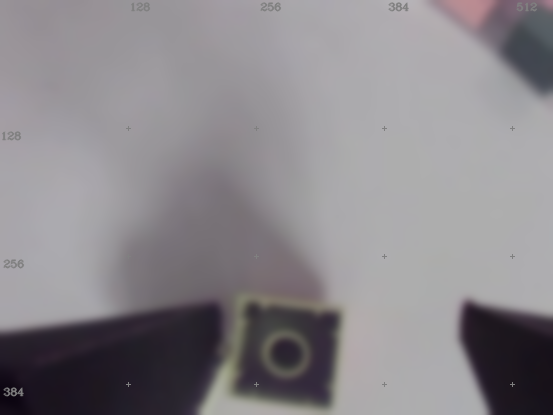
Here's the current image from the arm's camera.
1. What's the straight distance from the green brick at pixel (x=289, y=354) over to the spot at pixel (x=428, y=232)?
77 mm
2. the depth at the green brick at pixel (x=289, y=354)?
116 mm
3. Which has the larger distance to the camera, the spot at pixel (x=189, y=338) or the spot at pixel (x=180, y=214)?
the spot at pixel (x=180, y=214)
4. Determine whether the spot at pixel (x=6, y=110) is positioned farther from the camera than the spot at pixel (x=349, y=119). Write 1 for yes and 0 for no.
1
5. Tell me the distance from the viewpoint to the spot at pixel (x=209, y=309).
108 mm
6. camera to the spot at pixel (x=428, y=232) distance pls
155 mm
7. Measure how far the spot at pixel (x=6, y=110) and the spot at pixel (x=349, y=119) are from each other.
197 mm
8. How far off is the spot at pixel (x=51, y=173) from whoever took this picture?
185 mm
